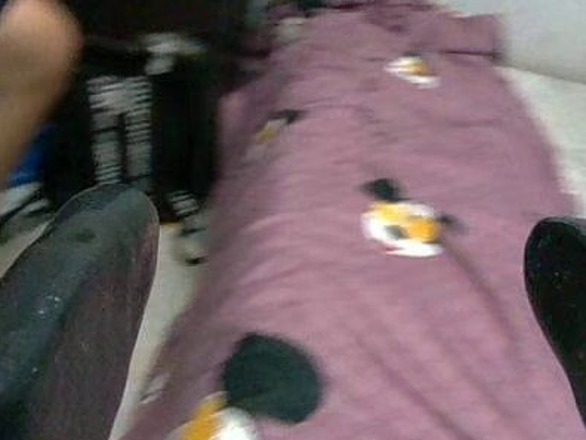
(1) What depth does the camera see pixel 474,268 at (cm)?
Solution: 65.3 cm
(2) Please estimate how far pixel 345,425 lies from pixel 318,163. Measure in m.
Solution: 0.395 m
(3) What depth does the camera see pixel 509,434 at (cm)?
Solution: 48.3 cm
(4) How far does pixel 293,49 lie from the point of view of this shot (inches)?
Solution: 43.0 in
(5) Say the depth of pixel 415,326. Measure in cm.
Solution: 56.8 cm
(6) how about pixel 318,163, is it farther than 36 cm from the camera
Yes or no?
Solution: yes
